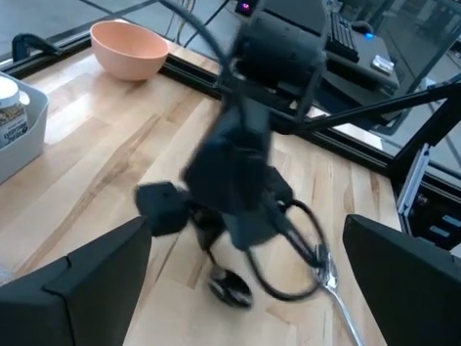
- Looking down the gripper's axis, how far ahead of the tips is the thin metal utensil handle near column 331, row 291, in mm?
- Roughly 247 mm ahead of the tips.
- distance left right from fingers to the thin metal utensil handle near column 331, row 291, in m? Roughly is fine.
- My estimate is 0.14 m to the right.
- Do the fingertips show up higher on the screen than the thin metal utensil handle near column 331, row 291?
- Yes.
